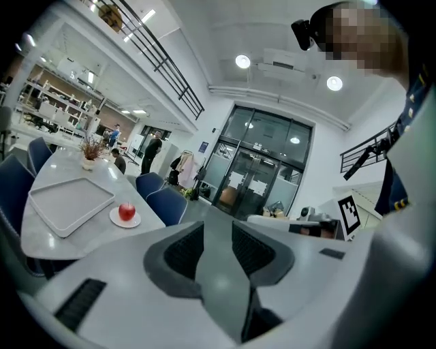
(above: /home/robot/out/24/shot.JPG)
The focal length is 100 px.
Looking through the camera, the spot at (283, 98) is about 2.91 meters away.
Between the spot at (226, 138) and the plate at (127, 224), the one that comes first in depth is the plate at (127, 224).
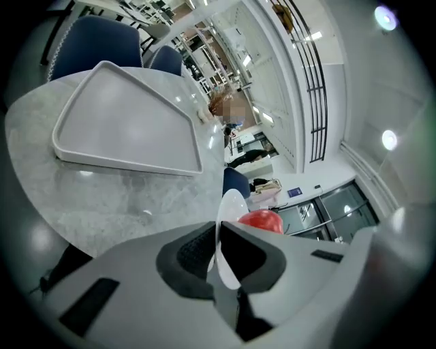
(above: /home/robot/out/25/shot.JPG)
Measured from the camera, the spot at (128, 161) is 0.16 meters away.
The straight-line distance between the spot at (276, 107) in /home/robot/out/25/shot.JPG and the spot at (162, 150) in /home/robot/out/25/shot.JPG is 4.57 meters.
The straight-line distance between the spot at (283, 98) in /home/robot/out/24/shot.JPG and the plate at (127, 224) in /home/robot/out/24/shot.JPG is 4.86 meters.
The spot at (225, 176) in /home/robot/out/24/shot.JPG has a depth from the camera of 3.85 meters.
